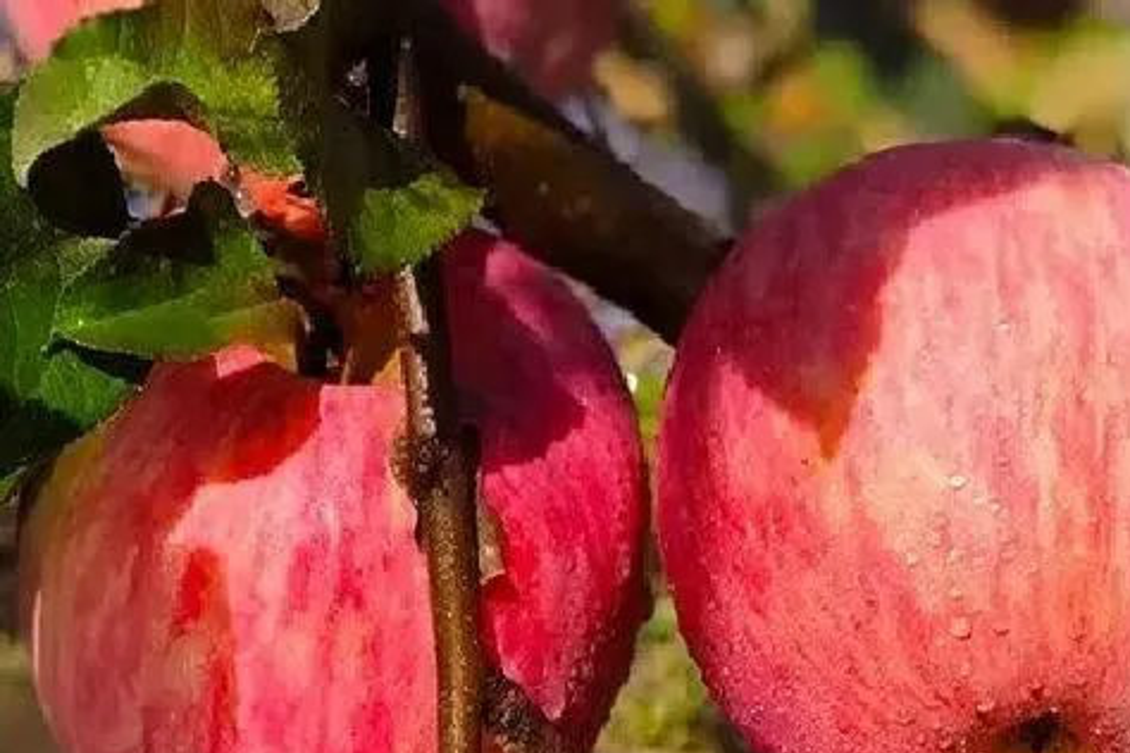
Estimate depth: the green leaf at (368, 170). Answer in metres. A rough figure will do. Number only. 0.43
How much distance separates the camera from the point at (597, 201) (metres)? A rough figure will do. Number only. 0.55
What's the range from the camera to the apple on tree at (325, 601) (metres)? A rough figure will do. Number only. 0.46
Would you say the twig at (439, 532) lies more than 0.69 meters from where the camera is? no
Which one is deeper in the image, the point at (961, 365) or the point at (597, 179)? point at (597, 179)
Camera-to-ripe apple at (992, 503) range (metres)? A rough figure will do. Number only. 0.45
